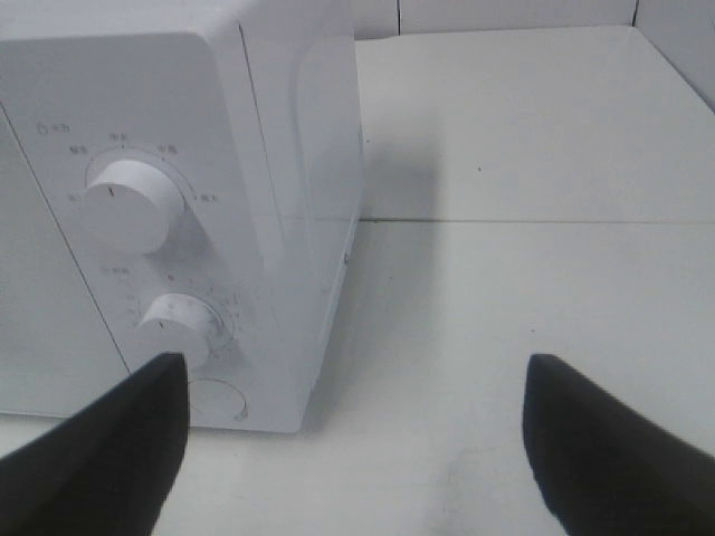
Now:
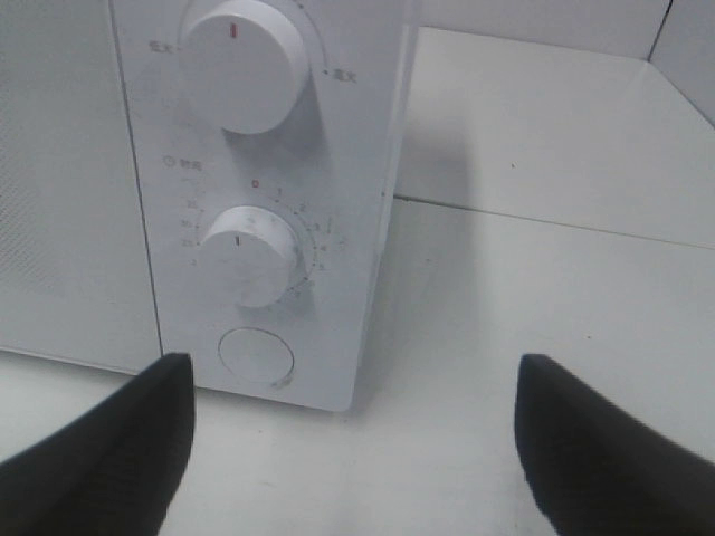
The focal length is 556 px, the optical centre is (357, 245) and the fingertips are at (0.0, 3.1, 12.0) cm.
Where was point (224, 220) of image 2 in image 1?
[153, 308]
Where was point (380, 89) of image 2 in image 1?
[239, 201]
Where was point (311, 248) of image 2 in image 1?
[228, 317]
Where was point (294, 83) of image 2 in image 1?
[164, 216]
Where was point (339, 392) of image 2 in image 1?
[287, 418]
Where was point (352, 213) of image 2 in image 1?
[250, 287]
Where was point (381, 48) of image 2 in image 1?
[229, 175]
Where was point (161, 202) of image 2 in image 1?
[108, 298]
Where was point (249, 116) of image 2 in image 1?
[138, 243]
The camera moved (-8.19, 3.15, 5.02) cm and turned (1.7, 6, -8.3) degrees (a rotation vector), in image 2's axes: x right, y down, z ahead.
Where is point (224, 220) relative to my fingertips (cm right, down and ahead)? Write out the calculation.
Same point in image 1: (153, 308)
Lens distortion: small
Without the rotation = (153, 308) rotated by (-1.7, -6, 8.3) degrees = (75, 292)
Shift in x = 75 - 224 = -149 px
Pixels from centre = 75 - 357 = -282 px
Depth = (focal length × move right - pixels from centre × move ahead) / shift = (556 × (-8.19) - (-282) × 5.02) / (-149) = (-4553.64 - (-1415.64)) / (-149) = -3138 / (-149) = 21.1 cm
Right of the camera = (x - centre x) × depth / focal length = (224 - 357) × 21.1 / 556 = -5.0 cm
Down from the camera = (y - centre y) × depth / focal length = (220 - 245) × 21.1 / 556 = -0.9 cm
Offset = (right, down, depth) - fingertips = (-5.0, -0.9, 21.1) - (0.0, 3.1, 12.0) = (-5.0, -4.0, 9.1) cm
Would closing now pinch that exact spot? no
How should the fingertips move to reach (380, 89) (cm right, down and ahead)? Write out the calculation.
Same point in image 1: (239, 201)
Lens distortion: small
Without the rotation = (239, 201) rotated by (-1.7, -6, 8.3) degrees = (184, 195)
Shift in x = 184 - 380 = -196 px
Pixels from centre = 184 - 357 = -173 px
Depth = (focal length × move right - pixels from centre × move ahead) / shift = (556 × (-8.19) - (-173) × 5.02) / (-196) = (-4553.64 - (-868.46)) / (-196) = -3685.18 / (-196) = 18.8 cm
Right of the camera = (x - centre x) × depth / focal length = (380 - 357) × 18.8 / 556 = 0.8 cm
Down from the camera = (y - centre y) × depth / focal length = (89 - 245) × 18.8 / 556 = -5.3 cm
Offset = (right, down, depth) - fingertips = (0.8, -5.3, 18.8) - (0.0, 3.1, 12.0) = (0.8, -8.4, 6.8) cm
Would closing now pinch that exact spot? no
